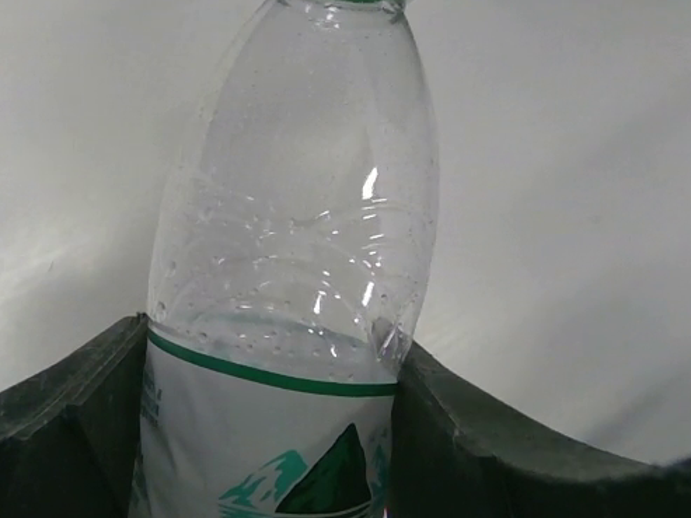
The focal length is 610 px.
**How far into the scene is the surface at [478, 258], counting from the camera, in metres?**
0.360 m.

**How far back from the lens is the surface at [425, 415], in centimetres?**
9.3 cm.

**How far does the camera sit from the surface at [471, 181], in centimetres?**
36.2 cm.

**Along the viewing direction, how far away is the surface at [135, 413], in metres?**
0.119 m.

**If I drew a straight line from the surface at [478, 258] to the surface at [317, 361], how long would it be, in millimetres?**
261 mm.

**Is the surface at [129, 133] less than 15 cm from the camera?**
No.

